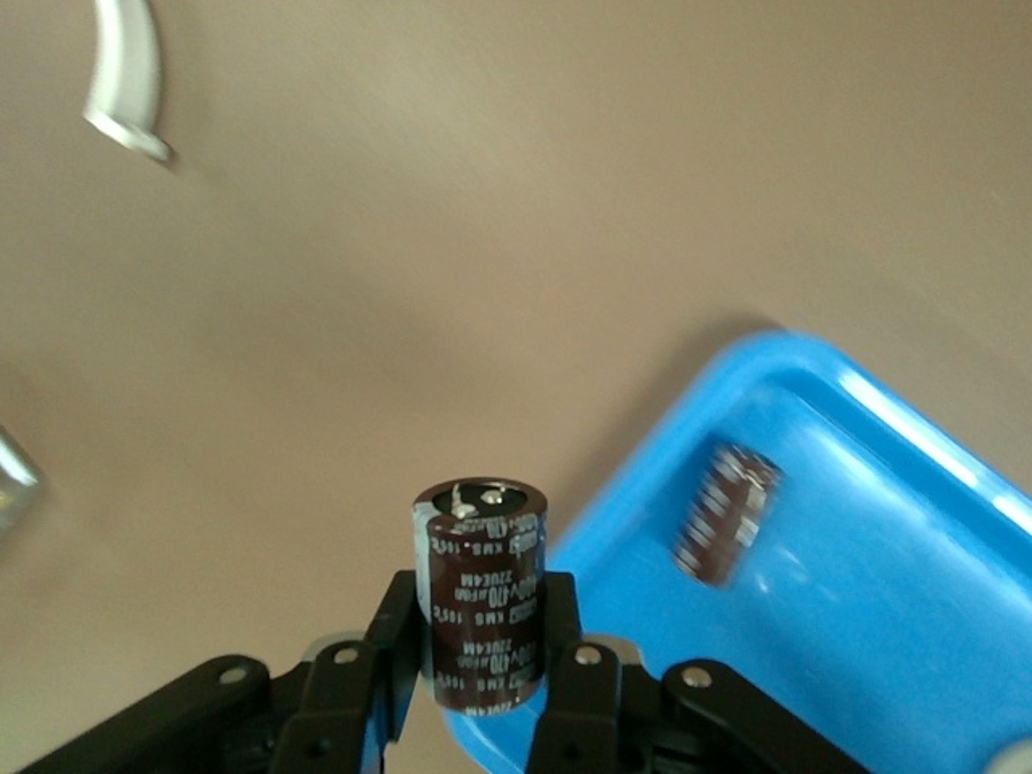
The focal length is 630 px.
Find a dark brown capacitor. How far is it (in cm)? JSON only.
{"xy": [478, 524], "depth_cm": 12.7}
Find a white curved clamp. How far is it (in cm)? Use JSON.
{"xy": [120, 108], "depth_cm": 32.0}
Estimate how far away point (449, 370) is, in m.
0.321
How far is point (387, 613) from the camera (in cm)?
13.8
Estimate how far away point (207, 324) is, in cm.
34.3
